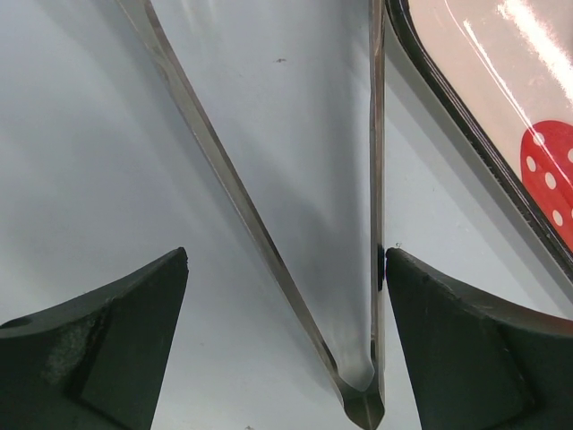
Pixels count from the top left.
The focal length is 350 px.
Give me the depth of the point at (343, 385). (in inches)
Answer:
Looking through the camera, the point at (343, 385) is about 7.5 in away.
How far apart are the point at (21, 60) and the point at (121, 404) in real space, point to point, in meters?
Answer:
A string stretched from the point at (21, 60) to the point at (121, 404) would measure 0.147 m.
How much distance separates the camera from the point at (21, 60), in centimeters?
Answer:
The z-distance from the camera to the point at (21, 60) is 14.8 cm.
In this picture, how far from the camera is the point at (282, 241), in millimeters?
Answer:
The point at (282, 241) sits 166 mm from the camera.
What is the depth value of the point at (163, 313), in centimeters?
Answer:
The estimated depth of the point at (163, 313) from the camera is 12.2 cm.
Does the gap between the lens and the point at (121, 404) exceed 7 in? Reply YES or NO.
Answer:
NO.
